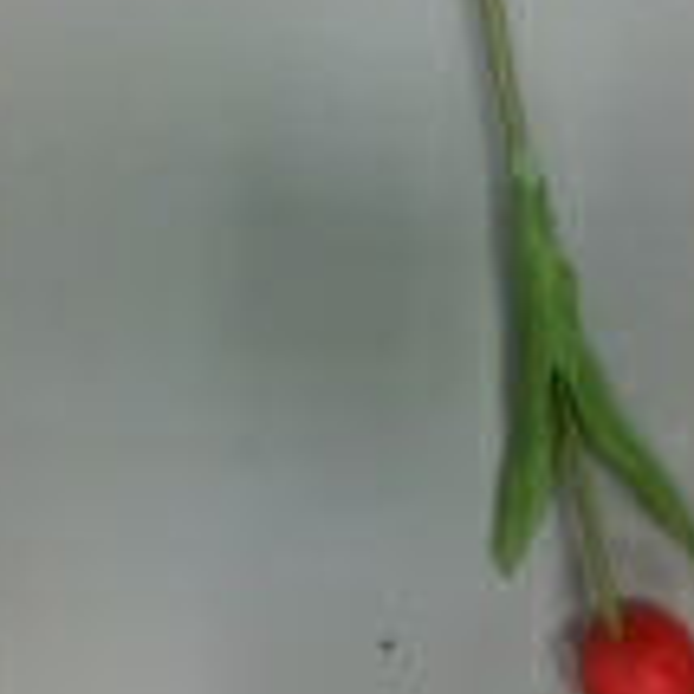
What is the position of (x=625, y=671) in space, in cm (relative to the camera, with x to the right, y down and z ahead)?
(7.5, 8.8, 26.1)

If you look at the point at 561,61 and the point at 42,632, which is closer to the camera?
the point at 561,61

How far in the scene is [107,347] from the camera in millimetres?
267

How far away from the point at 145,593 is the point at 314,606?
0.160 feet

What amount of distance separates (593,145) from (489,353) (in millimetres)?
60

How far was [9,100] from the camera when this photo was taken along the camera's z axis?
25.3 cm

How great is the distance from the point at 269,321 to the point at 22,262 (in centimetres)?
6.5

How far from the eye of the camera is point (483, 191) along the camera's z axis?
0.832 ft

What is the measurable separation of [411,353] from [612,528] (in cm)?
7.7

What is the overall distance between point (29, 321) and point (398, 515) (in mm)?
114

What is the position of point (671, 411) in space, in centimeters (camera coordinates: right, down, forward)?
(8.9, 1.8, 26.7)

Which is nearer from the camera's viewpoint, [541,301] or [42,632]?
[541,301]

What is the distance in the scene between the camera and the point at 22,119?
25.4 cm

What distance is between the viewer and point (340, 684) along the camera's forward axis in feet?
0.956

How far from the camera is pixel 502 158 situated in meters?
0.252

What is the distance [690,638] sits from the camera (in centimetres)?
26.8

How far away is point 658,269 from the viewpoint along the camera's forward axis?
257mm

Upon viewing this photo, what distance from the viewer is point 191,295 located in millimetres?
264

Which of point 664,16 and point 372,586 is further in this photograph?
point 372,586

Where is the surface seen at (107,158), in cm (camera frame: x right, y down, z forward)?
(-6.1, -4.8, 25.6)

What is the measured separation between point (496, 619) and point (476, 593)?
10 mm
